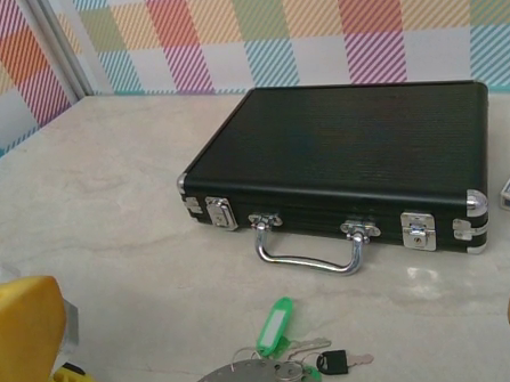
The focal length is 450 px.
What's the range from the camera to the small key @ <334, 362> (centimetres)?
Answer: 32.8 cm.
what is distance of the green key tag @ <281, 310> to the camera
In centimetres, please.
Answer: 36.9 cm.
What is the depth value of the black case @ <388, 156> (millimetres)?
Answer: 418 mm.
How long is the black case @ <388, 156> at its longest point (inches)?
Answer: 11.5 in.
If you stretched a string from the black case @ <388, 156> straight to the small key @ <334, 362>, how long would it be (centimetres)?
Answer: 18.2 cm.
